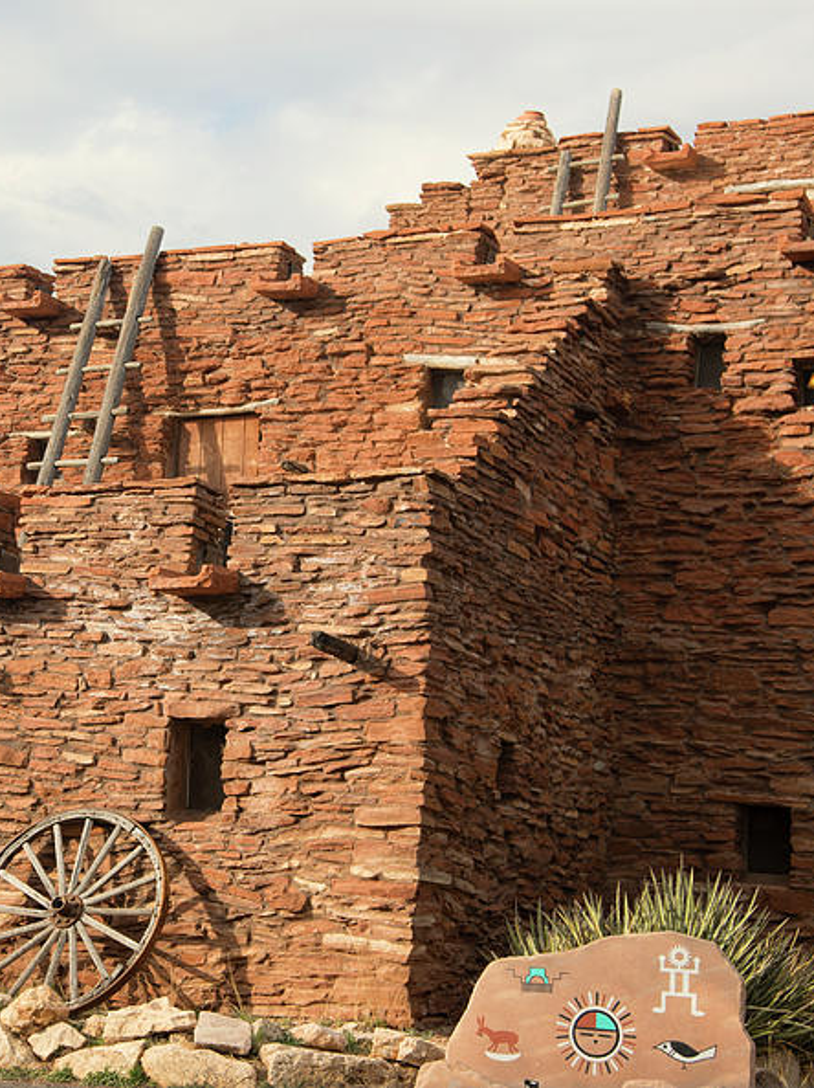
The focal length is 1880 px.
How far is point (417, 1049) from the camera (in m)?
12.984
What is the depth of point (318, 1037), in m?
12.977
